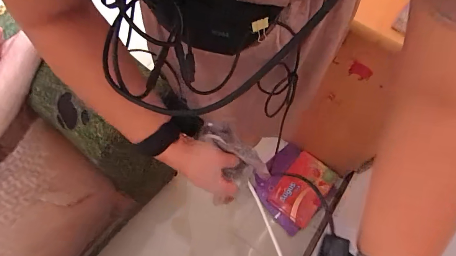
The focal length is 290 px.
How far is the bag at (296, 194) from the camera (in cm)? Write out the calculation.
Edge pixels: (273, 218), (326, 165)
Actual span ≈ 29.8 cm
Span in pixels = √((326 − 273)² + (218 − 165)²) = 75 px
Distance = focal length × actual span ÷ span in pixels = 290 × 29.8 ÷ 75 = 115.2 cm
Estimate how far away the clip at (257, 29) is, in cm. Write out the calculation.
Edge pixels: (260, 19), (260, 42)
Actual span ≈ 3.3 cm
Span in pixels = 42 − 19 = 23 px
Distance = focal length × actual span ÷ span in pixels = 290 × 3.3 ÷ 23 = 41.6 cm
